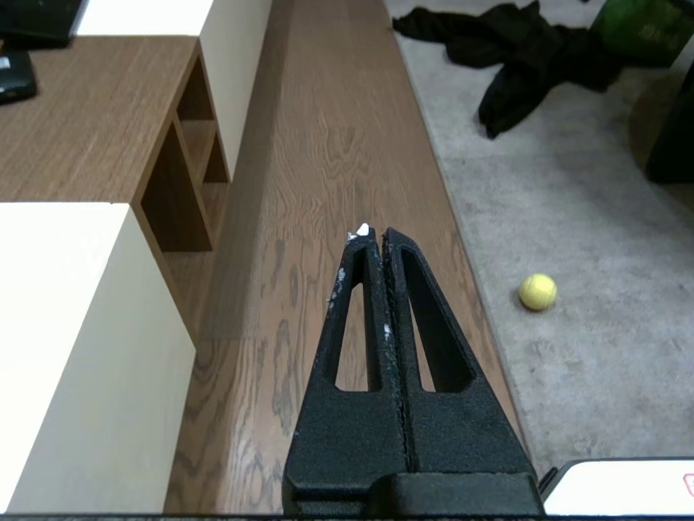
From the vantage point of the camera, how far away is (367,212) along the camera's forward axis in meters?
1.053

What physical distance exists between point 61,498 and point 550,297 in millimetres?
776

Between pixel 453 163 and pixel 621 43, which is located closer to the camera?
pixel 453 163

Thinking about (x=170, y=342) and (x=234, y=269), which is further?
(x=234, y=269)

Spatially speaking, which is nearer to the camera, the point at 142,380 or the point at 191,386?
the point at 142,380

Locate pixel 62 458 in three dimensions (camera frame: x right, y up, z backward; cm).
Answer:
(-21.7, -15.1, -35.2)

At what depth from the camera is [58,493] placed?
0.348 metres

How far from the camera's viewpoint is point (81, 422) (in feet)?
1.249

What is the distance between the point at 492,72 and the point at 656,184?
582 millimetres

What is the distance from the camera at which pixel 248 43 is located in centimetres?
109.9

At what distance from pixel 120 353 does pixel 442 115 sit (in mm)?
1081

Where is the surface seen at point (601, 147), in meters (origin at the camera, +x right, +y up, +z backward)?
(0.642, 0.287, -1.204)

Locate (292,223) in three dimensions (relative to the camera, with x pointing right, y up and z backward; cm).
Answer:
(-12.0, 8.2, -103.3)

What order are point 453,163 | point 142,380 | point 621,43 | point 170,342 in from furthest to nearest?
1. point 621,43
2. point 453,163
3. point 170,342
4. point 142,380

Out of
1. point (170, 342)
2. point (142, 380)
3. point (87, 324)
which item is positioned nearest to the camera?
point (87, 324)

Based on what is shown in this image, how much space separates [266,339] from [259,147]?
56.3 centimetres

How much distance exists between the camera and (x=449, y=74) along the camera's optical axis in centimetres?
143.2

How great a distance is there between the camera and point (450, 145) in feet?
3.959

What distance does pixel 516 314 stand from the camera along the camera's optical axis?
87.8 cm

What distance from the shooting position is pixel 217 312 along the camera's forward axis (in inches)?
34.77

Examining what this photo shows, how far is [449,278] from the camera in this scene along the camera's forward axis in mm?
934

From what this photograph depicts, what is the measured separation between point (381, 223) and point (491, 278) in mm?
255

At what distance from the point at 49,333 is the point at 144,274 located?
0.148 m
